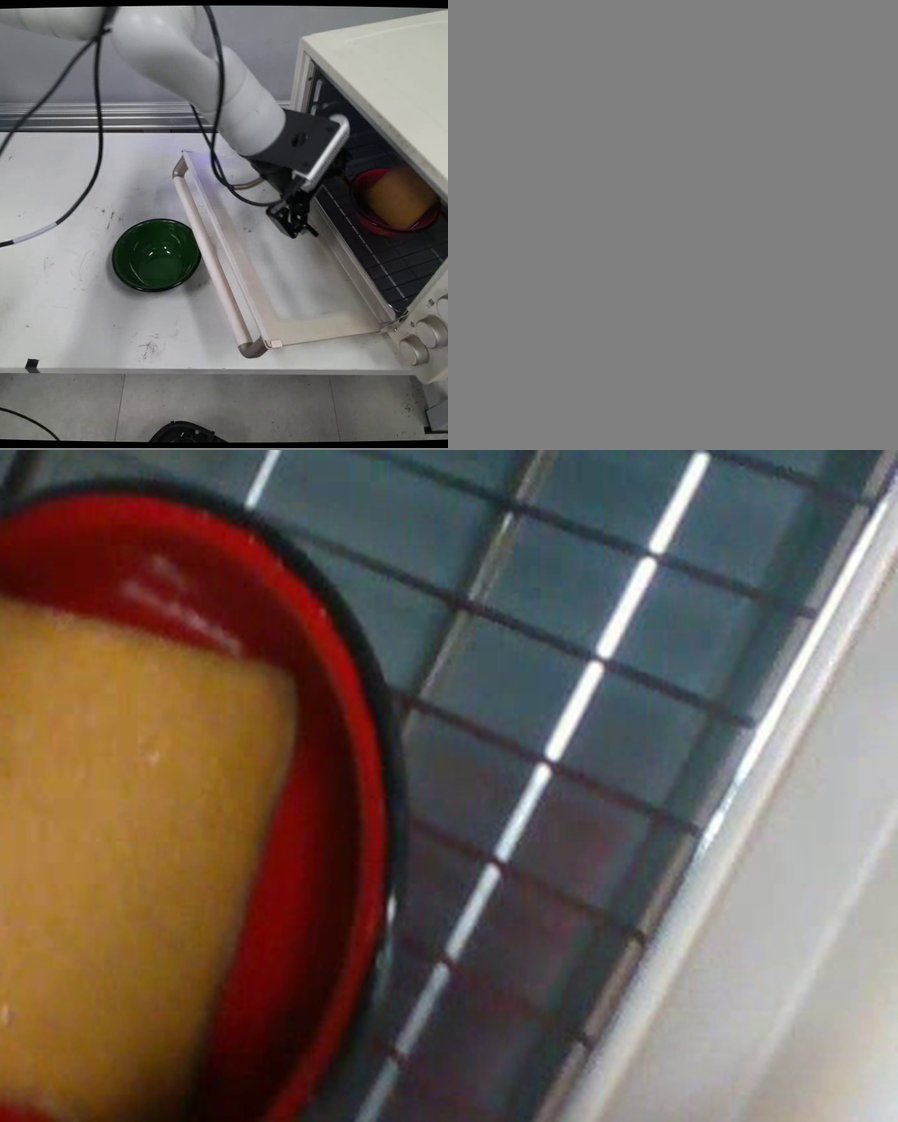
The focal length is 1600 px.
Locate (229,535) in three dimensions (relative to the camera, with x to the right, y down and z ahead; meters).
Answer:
(-0.046, -0.052, 0.339)

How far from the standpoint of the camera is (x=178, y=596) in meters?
0.358

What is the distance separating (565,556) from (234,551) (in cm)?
9.3

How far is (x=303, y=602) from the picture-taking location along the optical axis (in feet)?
1.105

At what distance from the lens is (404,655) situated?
1.311 feet

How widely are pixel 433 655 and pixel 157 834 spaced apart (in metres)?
0.095

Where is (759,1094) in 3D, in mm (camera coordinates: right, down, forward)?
(69, 69, 355)

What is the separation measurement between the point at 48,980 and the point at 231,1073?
47 millimetres

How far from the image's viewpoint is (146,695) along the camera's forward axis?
1.091 ft

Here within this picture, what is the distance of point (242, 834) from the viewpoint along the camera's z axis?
1.127 ft

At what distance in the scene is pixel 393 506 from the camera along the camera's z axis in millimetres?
415

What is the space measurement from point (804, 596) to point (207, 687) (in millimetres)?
133

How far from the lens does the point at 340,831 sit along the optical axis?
348mm

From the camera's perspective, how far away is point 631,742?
0.379 meters

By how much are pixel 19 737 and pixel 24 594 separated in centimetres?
4.3

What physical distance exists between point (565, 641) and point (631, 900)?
0.216 ft

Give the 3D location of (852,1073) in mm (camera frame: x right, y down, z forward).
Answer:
(86, 62, 346)

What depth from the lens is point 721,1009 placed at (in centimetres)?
36.4
